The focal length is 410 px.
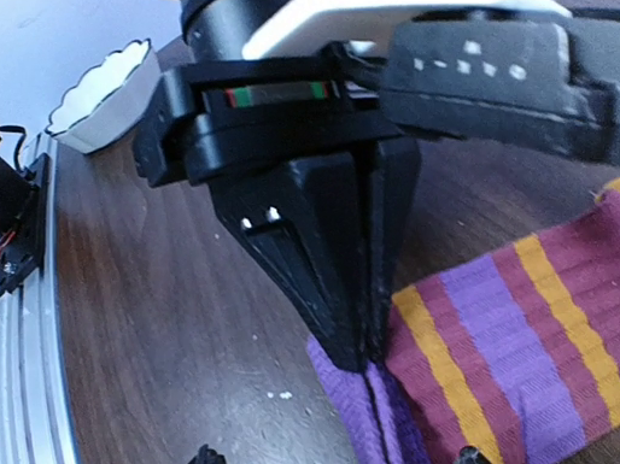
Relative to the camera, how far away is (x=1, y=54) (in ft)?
1.36

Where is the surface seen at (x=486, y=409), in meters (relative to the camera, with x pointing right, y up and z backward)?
(0.060, -0.061, -0.122)

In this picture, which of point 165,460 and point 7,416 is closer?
point 165,460

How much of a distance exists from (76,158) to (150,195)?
6.96 inches

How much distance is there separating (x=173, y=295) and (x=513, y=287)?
0.554ft

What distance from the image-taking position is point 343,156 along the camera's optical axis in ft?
0.36

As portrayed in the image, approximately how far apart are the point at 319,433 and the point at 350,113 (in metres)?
0.12

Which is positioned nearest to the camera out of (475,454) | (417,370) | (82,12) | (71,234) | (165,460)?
(475,454)

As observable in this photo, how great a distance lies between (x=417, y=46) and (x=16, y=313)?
34.6 cm

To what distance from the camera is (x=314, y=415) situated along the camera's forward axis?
0.488 ft

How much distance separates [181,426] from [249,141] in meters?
0.14

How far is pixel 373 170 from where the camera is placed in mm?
122

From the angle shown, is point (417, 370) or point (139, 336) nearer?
point (417, 370)

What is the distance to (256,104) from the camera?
0.323ft

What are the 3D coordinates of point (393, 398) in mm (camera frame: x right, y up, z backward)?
(28, -57, -130)

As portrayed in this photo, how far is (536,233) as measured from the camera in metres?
0.15

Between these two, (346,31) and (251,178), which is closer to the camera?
(346,31)

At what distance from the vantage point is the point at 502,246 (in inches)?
6.22

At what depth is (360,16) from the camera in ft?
0.26

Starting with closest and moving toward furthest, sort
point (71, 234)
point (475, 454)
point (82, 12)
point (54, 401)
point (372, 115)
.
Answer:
point (475, 454)
point (372, 115)
point (54, 401)
point (71, 234)
point (82, 12)

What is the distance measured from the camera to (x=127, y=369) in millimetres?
197

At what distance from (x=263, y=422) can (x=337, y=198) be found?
101 mm

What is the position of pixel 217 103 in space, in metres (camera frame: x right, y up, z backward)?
(-0.022, 0.031, -0.094)
